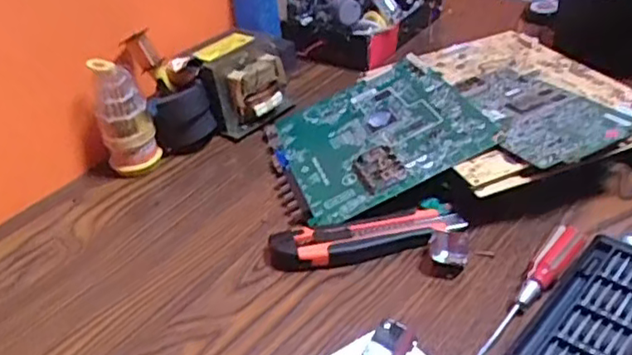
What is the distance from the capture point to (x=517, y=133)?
0.544 metres

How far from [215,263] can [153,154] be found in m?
0.170

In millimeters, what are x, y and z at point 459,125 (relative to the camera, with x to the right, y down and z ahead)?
(133, -48, 578)

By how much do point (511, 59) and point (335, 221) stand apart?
30.9cm

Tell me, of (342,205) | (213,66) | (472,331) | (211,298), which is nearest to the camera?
(472,331)

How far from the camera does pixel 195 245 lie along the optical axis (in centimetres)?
53.5

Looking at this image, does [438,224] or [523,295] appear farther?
[438,224]

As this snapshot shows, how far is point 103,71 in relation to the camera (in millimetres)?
580

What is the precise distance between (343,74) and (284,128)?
0.472ft

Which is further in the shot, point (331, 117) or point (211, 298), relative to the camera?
point (331, 117)

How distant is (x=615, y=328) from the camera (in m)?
0.416

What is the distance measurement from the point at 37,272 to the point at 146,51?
0.238 meters

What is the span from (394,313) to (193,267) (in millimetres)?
169

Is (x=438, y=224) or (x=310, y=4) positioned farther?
(x=310, y=4)

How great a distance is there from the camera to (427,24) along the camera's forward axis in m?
0.786

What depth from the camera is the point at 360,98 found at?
0.668m

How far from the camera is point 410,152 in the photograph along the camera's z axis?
0.575 metres

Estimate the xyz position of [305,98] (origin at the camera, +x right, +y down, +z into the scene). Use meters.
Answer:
(-0.012, -0.095, 0.748)

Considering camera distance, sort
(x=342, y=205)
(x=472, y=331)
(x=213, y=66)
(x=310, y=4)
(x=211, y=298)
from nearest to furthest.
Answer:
(x=472, y=331), (x=211, y=298), (x=342, y=205), (x=213, y=66), (x=310, y=4)

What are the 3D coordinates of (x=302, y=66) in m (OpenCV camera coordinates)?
(-0.017, -0.135, 0.764)

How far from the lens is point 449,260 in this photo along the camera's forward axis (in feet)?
1.624

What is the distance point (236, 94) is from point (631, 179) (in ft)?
1.272

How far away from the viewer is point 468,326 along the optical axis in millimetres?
447
